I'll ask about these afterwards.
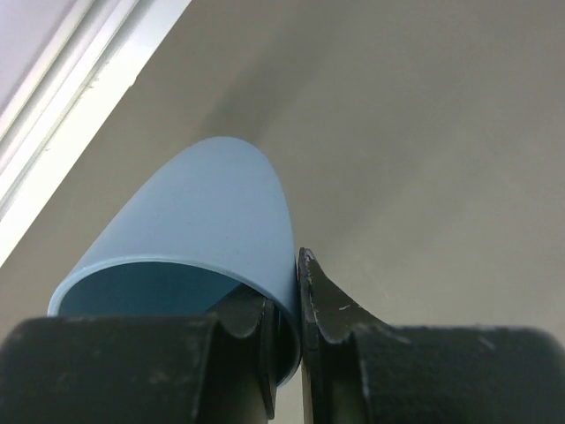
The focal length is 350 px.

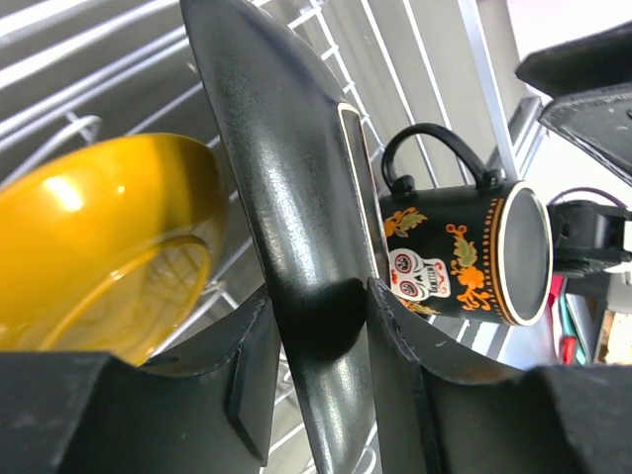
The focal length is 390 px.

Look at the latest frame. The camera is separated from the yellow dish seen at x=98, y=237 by 10.6 centimeters.
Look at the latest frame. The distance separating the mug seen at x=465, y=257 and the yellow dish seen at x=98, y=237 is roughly 21.3 centimeters.
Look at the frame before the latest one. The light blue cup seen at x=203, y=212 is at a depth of 10.3 centimeters.
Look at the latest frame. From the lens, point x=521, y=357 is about 65.0 centimeters away.
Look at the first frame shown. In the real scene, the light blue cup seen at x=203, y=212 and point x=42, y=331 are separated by 7.0 centimeters, point to point.
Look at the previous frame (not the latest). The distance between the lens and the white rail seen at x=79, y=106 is 24.0 centimeters.
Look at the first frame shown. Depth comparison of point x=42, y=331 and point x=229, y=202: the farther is point x=229, y=202.
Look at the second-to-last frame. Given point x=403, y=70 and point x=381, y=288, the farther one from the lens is point x=381, y=288.
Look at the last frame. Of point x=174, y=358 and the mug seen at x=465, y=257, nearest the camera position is point x=174, y=358.
